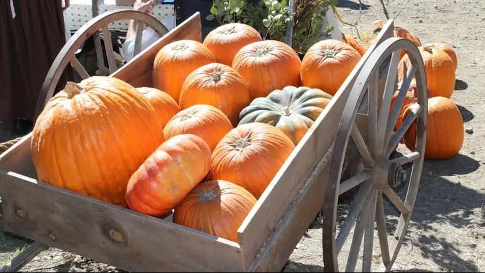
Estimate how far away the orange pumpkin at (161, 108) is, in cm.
301.0
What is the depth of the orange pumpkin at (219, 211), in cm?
227.9
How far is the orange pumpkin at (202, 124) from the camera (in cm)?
273.4
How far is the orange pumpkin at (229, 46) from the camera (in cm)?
367.2
